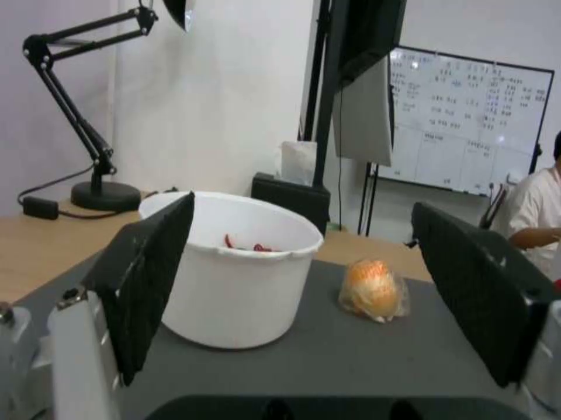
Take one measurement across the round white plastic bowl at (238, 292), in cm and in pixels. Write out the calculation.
Actual size ≈ 21.3 cm
Endpoints: (224, 348), (263, 202)
Size in pixels = sqrt((263 - 224)^2 + (348 - 202)^2) = 151 px
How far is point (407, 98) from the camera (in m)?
2.719
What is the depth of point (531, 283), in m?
0.078
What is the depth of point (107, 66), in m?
0.772
